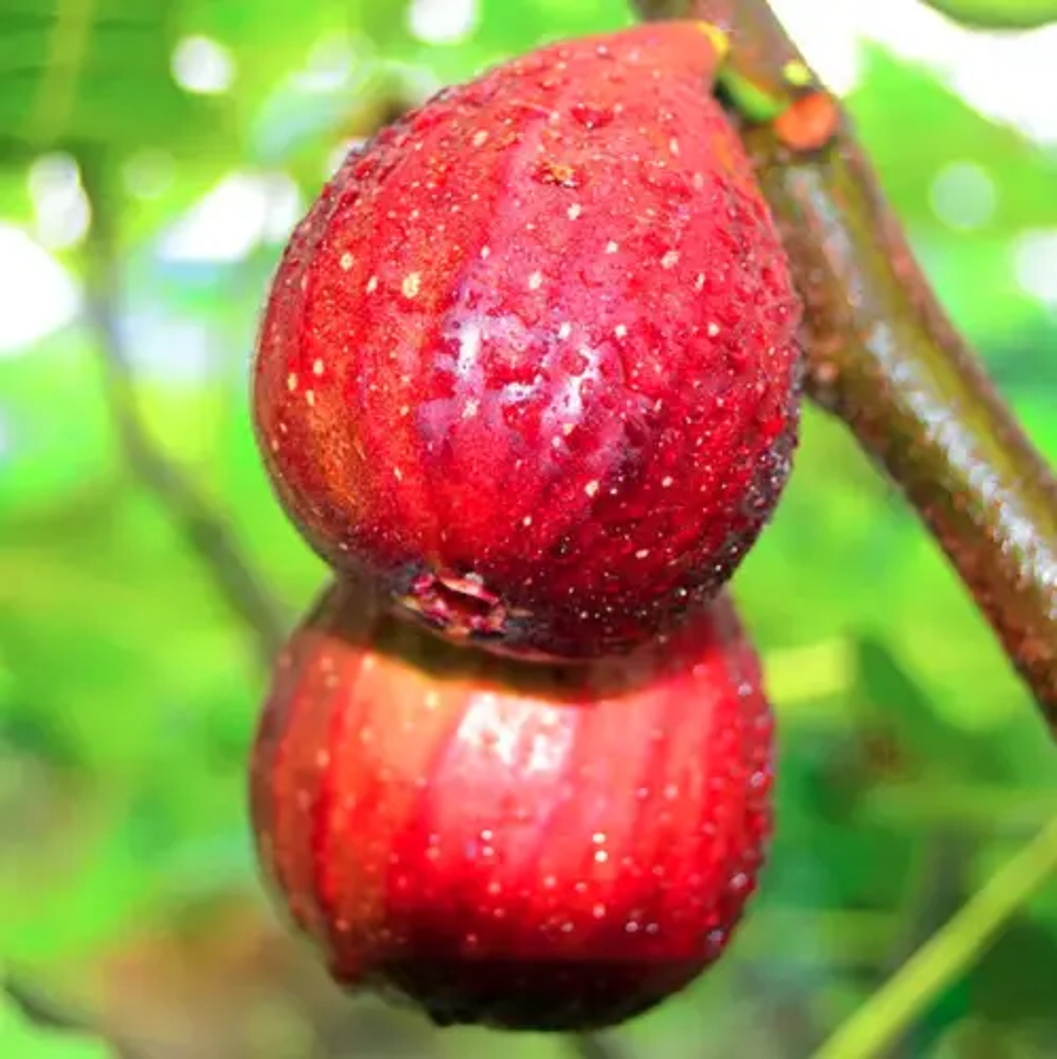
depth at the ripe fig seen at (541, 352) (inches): 8.7
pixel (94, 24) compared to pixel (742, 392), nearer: pixel (742, 392)
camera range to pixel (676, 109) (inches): 9.2
